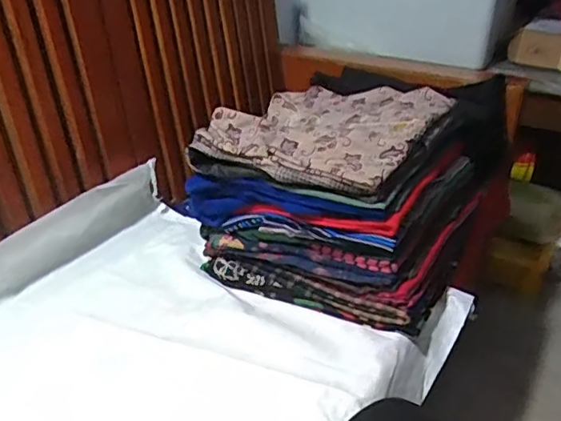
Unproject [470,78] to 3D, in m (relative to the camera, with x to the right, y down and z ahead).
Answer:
(0.377, -0.262, 1.108)

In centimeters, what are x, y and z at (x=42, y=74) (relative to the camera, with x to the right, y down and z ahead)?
(-32.1, -18.4, 77.3)

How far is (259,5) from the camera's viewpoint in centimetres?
115.9

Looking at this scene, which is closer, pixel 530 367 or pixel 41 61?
pixel 41 61

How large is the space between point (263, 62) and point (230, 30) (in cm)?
11.4

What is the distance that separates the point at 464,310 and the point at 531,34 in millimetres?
930

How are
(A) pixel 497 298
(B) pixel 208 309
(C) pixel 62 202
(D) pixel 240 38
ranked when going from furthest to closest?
(A) pixel 497 298 → (D) pixel 240 38 → (C) pixel 62 202 → (B) pixel 208 309

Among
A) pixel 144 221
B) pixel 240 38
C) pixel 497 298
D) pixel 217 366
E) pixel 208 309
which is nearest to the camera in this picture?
pixel 217 366

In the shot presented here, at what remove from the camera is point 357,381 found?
2.004 feet

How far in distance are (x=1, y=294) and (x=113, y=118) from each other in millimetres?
304

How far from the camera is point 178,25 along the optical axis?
3.272 feet

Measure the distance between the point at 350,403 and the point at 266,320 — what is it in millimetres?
171

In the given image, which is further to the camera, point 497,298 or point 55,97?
point 497,298

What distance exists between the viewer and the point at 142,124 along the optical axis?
93.1 centimetres

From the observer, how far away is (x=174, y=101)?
3.273 ft

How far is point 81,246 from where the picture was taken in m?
0.87

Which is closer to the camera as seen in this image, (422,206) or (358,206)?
(358,206)

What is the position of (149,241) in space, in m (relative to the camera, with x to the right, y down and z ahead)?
(-0.207, 0.049, 0.899)

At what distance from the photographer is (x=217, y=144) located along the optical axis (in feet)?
2.48

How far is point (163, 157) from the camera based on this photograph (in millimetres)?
981

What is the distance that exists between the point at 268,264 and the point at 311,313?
8.8cm

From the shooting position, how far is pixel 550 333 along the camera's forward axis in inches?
46.57

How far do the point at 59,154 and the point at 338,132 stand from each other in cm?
39.3
